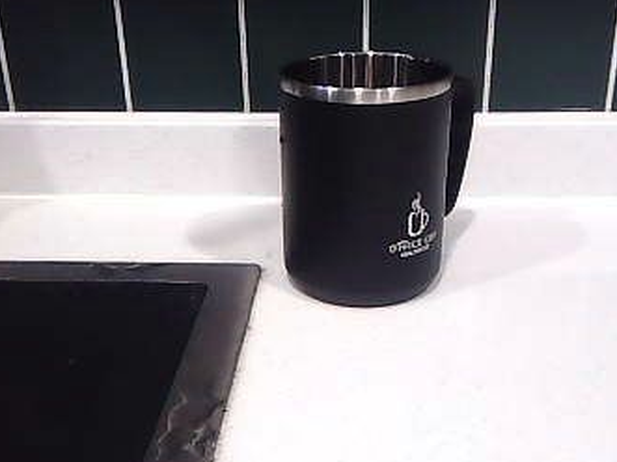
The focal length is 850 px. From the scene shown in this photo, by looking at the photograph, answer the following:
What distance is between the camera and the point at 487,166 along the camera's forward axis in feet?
1.804

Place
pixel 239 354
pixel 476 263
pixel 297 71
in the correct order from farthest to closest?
pixel 476 263 > pixel 297 71 > pixel 239 354

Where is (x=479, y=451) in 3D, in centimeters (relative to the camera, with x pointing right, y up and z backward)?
(6.4, -8.3, -31.3)

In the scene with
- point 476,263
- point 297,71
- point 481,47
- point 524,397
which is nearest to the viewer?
point 524,397

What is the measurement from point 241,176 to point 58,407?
18.8 cm

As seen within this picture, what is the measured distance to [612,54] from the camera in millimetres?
531

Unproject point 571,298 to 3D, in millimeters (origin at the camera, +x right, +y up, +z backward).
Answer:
(133, -34, -425)

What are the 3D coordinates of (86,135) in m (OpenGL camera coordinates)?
(-0.144, 0.062, -0.557)

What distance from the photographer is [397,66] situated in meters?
0.442

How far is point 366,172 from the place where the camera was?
1.271ft

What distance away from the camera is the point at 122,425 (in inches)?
18.55

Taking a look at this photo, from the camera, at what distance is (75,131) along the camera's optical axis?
556mm

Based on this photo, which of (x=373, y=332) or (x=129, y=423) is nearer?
(x=373, y=332)

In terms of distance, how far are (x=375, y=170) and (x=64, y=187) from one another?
267 millimetres

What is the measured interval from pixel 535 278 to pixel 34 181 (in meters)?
0.332

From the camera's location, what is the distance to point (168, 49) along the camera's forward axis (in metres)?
0.544

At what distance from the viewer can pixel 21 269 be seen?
45.9 cm

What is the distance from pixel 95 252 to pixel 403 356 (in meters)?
0.205

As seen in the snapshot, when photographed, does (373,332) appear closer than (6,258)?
Yes

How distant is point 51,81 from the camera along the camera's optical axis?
55.7 cm

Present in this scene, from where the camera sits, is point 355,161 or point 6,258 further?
point 6,258

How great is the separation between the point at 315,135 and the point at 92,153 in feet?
0.735

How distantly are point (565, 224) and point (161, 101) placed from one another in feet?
0.880
